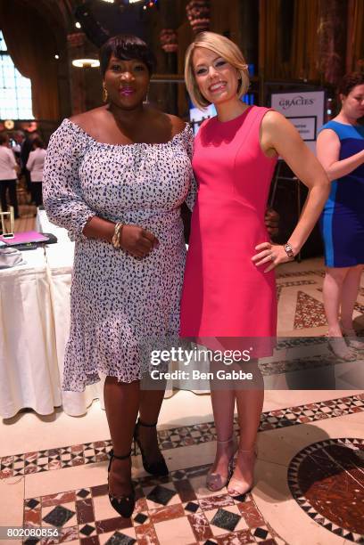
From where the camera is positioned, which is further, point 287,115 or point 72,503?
point 287,115

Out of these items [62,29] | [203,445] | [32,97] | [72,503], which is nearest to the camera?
[72,503]

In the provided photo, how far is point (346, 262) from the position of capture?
303 cm

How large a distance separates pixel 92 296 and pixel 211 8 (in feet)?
34.2

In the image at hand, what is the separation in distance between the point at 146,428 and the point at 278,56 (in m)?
7.41

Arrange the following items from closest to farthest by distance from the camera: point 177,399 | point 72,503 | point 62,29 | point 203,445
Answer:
point 72,503, point 203,445, point 177,399, point 62,29

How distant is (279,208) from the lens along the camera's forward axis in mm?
5793

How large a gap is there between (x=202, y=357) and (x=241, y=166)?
821 mm

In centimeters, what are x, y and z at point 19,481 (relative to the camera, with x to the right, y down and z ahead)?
(-68, 87, 206)

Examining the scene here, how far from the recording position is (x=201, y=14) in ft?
32.2

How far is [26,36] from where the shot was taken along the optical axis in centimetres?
1744

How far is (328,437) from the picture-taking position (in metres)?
2.30

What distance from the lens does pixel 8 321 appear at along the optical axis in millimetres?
2375

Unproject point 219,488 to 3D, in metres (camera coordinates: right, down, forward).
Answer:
(0.15, 0.86, 1.97)

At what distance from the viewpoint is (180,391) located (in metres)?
2.80

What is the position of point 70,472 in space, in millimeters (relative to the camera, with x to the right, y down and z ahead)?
(-477, 853, 2109)

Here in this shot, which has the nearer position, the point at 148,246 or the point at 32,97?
the point at 148,246

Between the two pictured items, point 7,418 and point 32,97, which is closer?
point 7,418

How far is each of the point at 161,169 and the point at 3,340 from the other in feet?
4.14

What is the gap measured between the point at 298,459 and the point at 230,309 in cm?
86

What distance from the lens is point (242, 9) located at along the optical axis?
8.48 meters

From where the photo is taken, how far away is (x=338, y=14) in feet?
20.2

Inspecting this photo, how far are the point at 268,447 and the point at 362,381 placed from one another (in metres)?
0.93
